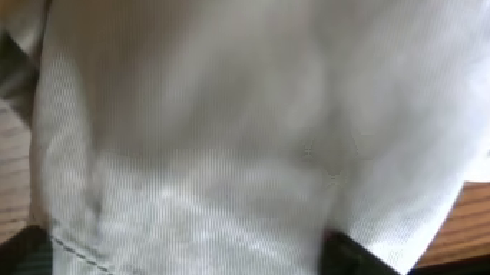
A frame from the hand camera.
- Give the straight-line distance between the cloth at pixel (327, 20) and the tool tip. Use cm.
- 5.4 centimetres.
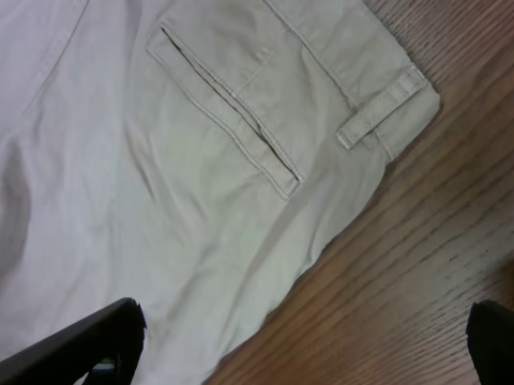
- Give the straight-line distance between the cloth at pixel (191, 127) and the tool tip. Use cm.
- 19.5 centimetres.
